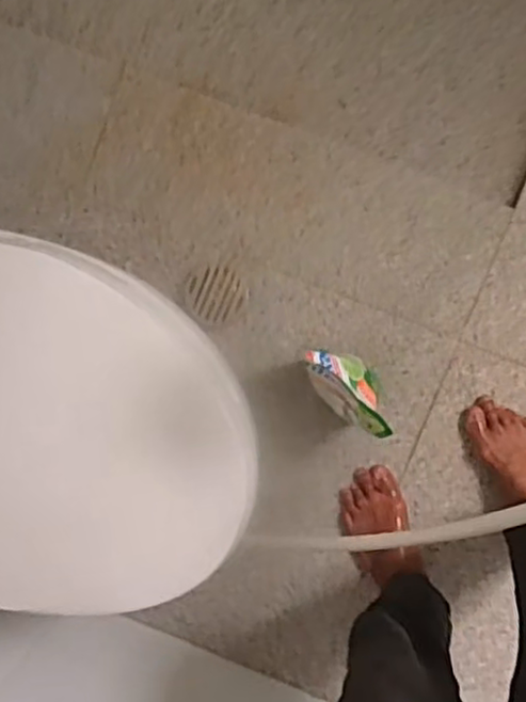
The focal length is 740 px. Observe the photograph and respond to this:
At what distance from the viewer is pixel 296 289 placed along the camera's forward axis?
3.545 ft

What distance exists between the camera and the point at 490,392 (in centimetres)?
105.9

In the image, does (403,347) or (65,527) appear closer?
(65,527)

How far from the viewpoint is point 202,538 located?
72.3 cm

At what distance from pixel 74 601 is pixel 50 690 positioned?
226mm

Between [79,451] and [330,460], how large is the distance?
452 mm

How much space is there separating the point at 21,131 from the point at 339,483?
716 mm

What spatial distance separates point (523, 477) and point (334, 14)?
0.722 meters

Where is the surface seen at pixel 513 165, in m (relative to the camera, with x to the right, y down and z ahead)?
(0.354, -0.261, 1.038)

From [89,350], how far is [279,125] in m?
0.511

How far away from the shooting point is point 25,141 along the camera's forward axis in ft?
3.712

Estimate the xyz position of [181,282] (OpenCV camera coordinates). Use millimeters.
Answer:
(-121, -103, 1107)

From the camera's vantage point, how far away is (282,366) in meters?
1.097

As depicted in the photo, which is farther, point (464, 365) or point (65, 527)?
point (464, 365)

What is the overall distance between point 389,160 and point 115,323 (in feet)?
1.800

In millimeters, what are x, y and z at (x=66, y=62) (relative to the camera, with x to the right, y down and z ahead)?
(-296, -435, 1128)

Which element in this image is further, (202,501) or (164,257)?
(164,257)

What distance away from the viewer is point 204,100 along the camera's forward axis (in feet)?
3.551

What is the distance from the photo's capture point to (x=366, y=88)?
1.082 m

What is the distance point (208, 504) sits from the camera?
718 millimetres

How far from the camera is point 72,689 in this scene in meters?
0.910
